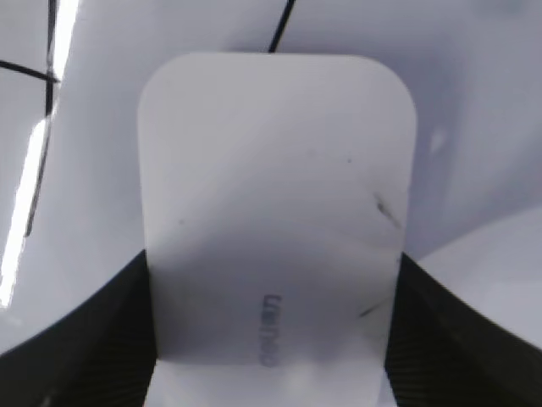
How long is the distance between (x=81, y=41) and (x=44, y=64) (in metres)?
0.014

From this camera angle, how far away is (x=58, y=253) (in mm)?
148

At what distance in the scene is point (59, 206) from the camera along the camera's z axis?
0.456ft

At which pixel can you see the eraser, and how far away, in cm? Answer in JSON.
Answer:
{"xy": [272, 186], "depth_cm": 9.3}

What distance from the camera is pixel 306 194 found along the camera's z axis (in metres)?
0.094

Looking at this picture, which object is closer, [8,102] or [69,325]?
[69,325]

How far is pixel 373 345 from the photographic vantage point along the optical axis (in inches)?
4.13

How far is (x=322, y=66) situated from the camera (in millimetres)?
87

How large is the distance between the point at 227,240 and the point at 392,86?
0.050 m

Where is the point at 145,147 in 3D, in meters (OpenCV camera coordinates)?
(-0.028, -0.009, 0.092)

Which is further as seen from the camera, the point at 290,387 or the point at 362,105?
the point at 290,387

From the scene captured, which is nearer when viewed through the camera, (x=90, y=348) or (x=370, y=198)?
(x=90, y=348)

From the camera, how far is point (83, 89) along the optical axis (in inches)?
4.71

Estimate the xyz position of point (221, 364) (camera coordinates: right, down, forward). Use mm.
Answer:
(-13, 45, 107)

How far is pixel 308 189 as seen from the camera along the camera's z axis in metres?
0.093

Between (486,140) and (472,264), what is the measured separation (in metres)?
0.039

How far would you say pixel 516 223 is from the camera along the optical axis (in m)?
0.116
